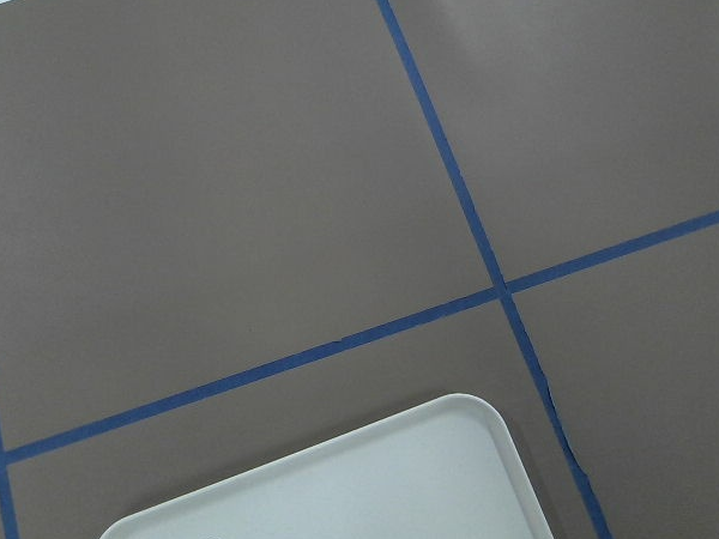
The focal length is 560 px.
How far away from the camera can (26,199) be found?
1.516 ft

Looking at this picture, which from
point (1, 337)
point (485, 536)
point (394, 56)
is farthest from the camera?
point (394, 56)

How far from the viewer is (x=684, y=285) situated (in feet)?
1.43

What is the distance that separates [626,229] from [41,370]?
18.55 inches

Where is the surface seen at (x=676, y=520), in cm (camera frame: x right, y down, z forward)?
(22.3, 17.7, 39.1)

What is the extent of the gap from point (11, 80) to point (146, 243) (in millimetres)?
204

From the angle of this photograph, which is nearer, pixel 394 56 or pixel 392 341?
pixel 392 341

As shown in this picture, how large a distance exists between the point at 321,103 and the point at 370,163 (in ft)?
0.23

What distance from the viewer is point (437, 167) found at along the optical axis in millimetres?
463

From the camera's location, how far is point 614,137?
46.7 cm

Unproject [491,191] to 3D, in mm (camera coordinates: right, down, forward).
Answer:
(108, -64, 457)

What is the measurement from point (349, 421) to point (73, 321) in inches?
9.05

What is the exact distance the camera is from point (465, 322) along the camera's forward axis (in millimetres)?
430

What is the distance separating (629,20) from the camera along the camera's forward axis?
0.50m

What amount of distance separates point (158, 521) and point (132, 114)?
1.084 feet

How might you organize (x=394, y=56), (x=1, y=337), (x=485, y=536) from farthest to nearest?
1. (x=394, y=56)
2. (x=1, y=337)
3. (x=485, y=536)

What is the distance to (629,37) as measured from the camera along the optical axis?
49.1 cm

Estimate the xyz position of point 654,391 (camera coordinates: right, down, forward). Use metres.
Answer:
(0.219, 0.090, 0.414)

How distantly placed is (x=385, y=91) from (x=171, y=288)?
0.24 m

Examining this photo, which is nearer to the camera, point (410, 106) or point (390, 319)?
point (390, 319)

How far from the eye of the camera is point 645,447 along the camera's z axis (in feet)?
1.33

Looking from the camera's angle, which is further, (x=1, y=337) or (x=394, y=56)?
(x=394, y=56)

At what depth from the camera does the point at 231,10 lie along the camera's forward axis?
1.658 ft
